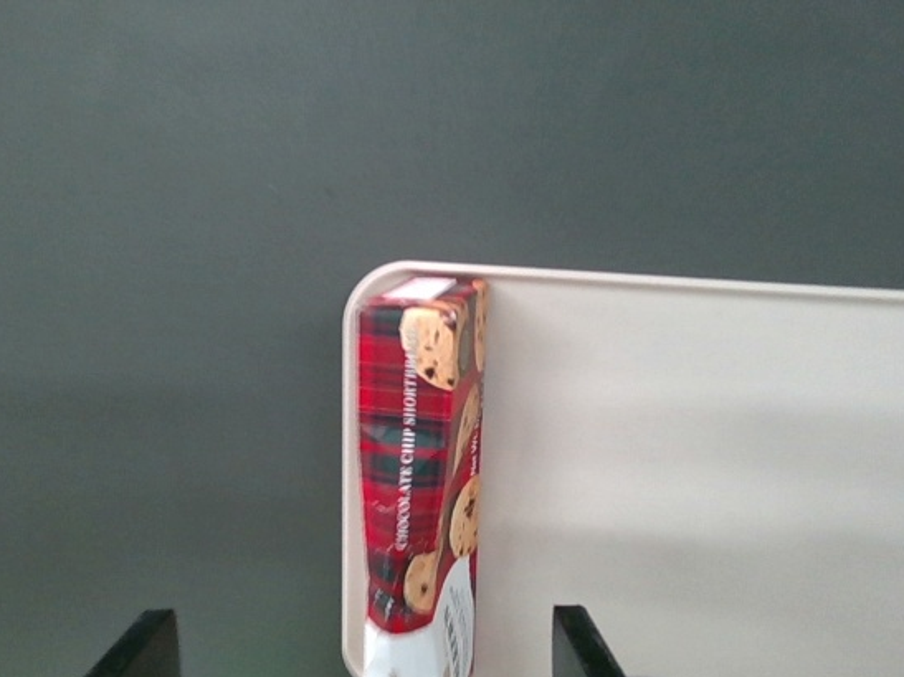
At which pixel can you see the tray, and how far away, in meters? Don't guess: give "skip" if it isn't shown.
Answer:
(668,496), 0.300 m
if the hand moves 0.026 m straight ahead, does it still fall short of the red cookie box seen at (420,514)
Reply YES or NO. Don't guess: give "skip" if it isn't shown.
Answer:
YES.
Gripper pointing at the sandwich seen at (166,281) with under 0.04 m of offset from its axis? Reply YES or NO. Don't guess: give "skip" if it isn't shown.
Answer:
skip
